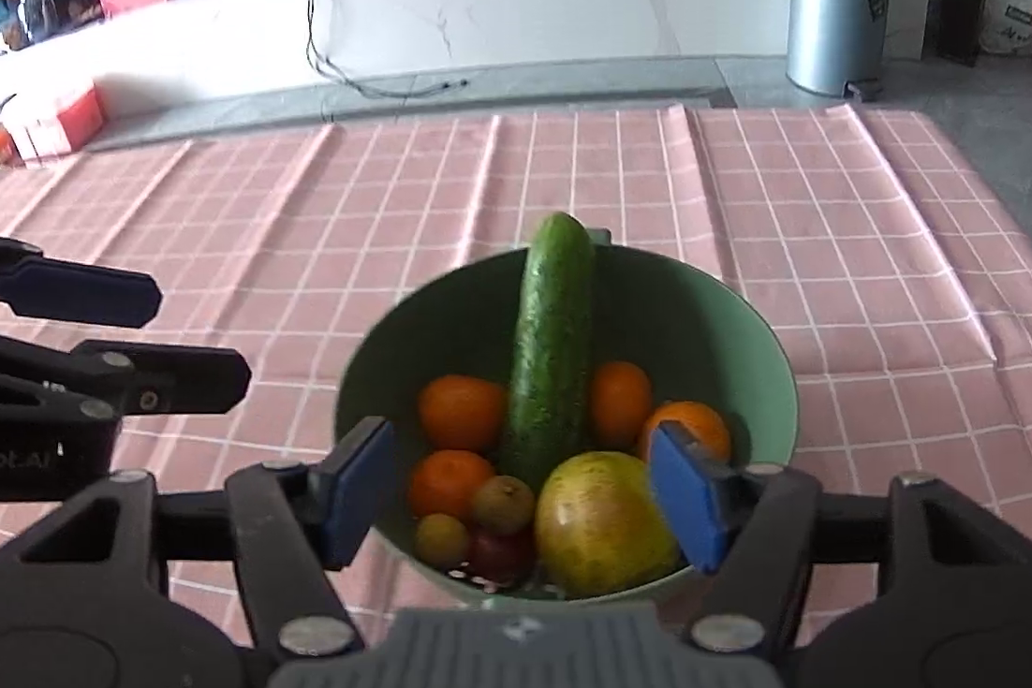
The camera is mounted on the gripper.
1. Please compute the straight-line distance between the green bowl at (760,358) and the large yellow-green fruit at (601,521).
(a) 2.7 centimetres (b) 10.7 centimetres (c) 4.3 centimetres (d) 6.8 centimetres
b
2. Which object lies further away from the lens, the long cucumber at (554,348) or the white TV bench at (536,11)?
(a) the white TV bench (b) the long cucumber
a
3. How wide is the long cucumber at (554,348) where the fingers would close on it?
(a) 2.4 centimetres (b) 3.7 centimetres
b
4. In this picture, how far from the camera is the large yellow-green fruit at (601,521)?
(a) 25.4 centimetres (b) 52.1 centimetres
a
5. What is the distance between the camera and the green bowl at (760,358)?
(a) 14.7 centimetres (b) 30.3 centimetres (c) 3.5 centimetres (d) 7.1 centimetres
b
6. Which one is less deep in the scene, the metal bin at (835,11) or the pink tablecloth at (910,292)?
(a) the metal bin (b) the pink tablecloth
b
